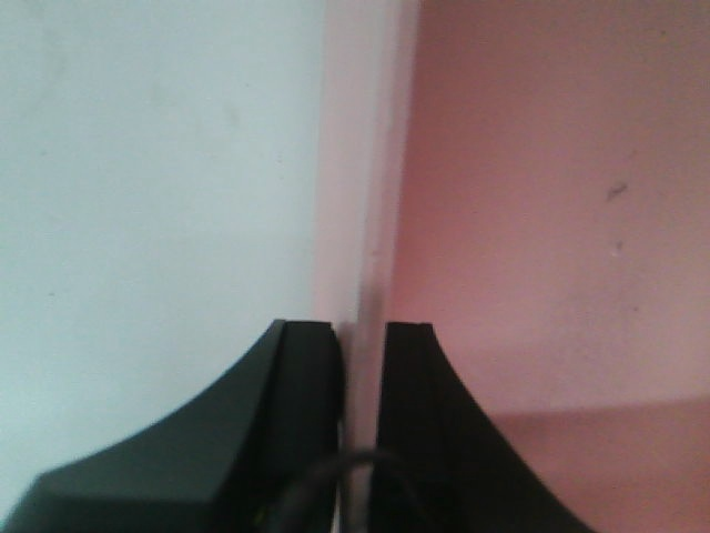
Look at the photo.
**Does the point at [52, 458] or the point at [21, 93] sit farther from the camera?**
It would be the point at [52, 458].

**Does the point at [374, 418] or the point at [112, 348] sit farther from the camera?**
It would be the point at [112, 348].

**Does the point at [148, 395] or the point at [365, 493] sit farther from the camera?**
It would be the point at [148, 395].

